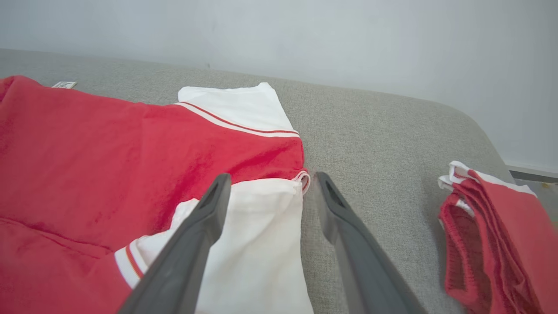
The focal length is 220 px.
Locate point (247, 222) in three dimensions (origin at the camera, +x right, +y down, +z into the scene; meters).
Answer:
(-0.025, 0.040, 0.173)

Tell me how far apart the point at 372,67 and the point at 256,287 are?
19.78 inches

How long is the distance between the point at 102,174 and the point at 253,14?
15.61 inches

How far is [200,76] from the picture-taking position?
0.328 m

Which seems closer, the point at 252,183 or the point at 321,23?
the point at 252,183

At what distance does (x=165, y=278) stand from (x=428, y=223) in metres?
0.243

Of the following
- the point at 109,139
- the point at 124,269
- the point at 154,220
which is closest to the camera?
the point at 124,269

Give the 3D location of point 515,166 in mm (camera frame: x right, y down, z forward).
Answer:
(770, -21, 664)

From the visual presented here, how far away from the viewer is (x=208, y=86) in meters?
0.312

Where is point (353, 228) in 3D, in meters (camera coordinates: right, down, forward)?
(0.026, 0.020, 0.076)

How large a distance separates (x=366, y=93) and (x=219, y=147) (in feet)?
0.872

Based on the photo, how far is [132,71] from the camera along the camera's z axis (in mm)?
320

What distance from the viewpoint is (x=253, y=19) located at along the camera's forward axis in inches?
16.69

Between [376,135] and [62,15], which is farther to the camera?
[62,15]

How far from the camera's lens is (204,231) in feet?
0.256

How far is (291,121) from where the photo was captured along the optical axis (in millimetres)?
282

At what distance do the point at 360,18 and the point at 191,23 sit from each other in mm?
342

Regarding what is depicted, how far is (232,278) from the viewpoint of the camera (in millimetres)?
156

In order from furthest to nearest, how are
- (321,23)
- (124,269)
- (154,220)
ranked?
(321,23)
(154,220)
(124,269)

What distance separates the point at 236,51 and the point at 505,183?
511 mm

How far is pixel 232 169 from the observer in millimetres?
215

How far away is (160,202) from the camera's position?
0.626 feet

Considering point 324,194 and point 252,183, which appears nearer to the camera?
point 324,194
